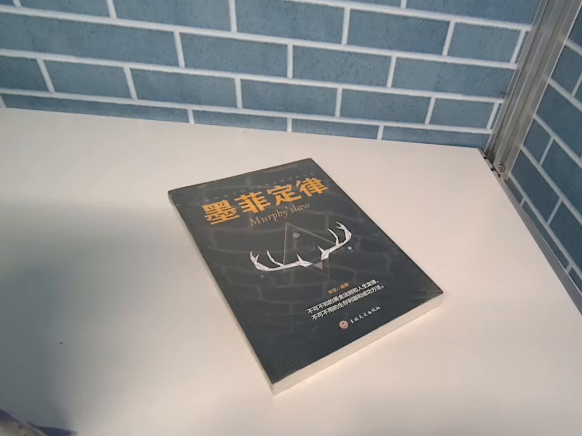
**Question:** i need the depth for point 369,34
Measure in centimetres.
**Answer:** Approx. 44.5 cm.

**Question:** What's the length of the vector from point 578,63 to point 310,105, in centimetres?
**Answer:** Approx. 31.0 cm.

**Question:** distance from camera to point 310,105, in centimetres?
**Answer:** Approx. 49.7 cm.

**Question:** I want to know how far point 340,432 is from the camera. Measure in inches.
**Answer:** Approx. 8.2 in.

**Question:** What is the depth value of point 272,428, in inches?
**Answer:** Approx. 8.3 in.

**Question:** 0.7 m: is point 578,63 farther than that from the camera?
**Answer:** Nope.

